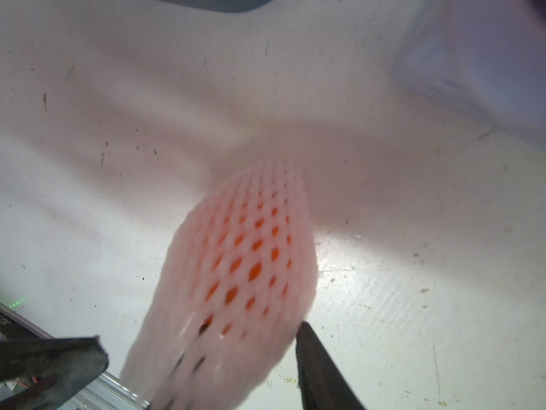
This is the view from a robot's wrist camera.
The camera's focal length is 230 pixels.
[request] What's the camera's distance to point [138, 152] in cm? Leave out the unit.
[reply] 14.7
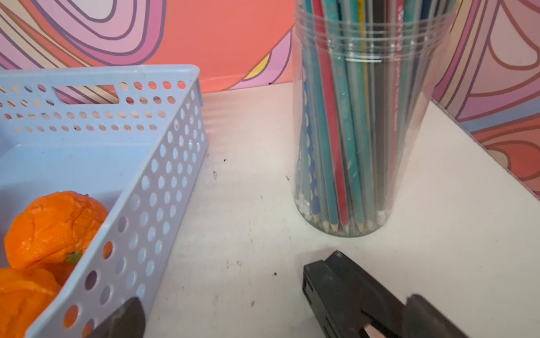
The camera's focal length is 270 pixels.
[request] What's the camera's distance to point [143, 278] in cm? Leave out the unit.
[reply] 17.0
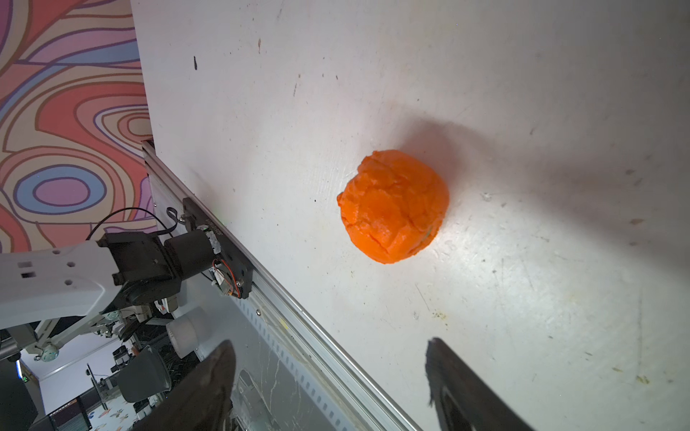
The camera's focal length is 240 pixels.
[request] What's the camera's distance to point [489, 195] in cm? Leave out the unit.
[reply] 13.6
